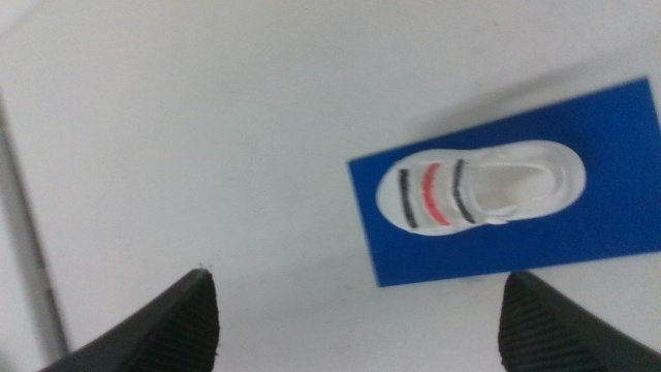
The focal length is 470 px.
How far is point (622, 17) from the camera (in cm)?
28.8
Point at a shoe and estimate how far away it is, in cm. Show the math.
Position in the image: (450, 191)
Opposite edges: (377, 198), (585, 178)
Size in the image = √((585 − 377)² + (198 − 178)²) = 209 px
Physical size ≈ 13.7 cm
Depth = focal length × physical size / size in the image = 470 × 13.7 / 209 = 30.8 cm
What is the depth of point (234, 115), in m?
0.430
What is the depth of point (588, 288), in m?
0.304
